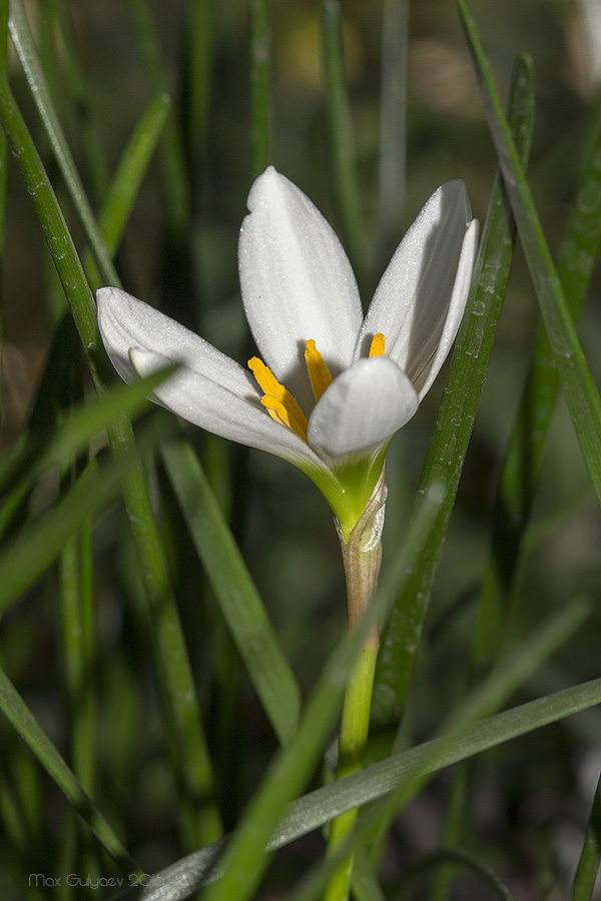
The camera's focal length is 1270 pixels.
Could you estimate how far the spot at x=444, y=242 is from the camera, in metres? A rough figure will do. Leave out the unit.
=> 0.17
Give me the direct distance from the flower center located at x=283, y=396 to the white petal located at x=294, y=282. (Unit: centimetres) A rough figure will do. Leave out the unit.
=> 2
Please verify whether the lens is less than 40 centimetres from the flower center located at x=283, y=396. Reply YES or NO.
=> YES.
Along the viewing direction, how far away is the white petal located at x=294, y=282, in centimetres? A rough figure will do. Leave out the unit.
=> 18
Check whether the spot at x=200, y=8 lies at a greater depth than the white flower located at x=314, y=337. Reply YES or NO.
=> YES.
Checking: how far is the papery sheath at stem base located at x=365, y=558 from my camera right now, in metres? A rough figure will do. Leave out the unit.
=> 0.17
